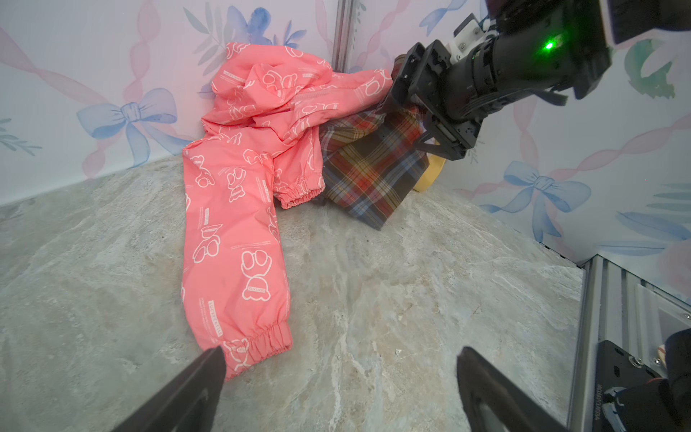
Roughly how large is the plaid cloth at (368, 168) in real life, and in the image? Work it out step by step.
Actual size ≈ 18.6 cm
Opposite edges: (322, 172), (428, 165)
Size in pixels = √((428 - 322)² + (172 - 165)²) = 106 px
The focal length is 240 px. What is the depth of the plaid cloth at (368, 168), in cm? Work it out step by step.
Depth = focal length · actual size / size in pixels = 240 · 18.6 / 106 = 42.1 cm
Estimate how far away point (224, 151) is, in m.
0.436
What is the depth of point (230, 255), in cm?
30.9
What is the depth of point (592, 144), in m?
0.421
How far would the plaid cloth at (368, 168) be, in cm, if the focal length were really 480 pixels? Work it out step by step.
Depth = focal length · actual size / size in pixels = 480 · 18.6 / 106 = 84.2 cm
